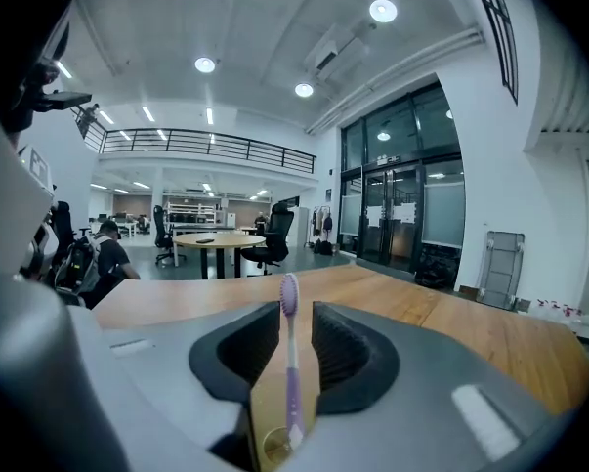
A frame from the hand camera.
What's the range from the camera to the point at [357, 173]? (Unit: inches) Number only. 150.0
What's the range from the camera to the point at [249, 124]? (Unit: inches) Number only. 159.0
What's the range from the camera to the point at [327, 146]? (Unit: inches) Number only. 178.2
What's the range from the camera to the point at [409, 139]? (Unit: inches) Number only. 96.2
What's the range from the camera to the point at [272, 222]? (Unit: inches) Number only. 83.4
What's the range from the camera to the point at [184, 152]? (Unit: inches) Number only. 123.5
